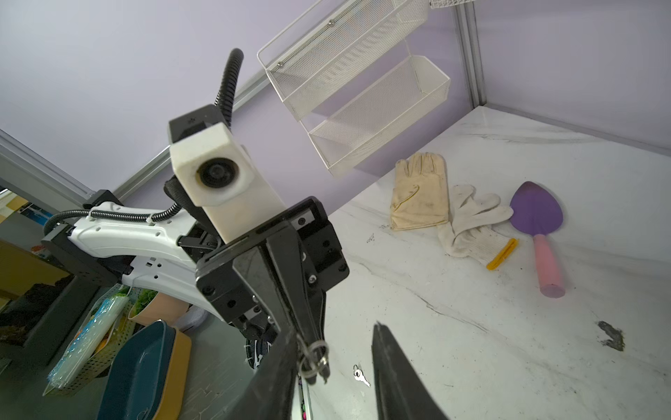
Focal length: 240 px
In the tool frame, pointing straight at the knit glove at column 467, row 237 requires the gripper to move down.
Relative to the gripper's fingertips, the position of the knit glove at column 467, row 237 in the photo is higher.
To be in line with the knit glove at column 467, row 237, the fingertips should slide 26.5 cm to the right.
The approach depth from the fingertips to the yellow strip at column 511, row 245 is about 26.5 cm.
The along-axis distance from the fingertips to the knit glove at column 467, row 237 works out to 31.2 cm.
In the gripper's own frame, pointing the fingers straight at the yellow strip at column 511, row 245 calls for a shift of 31.3 cm to the right and 15.5 cm down.
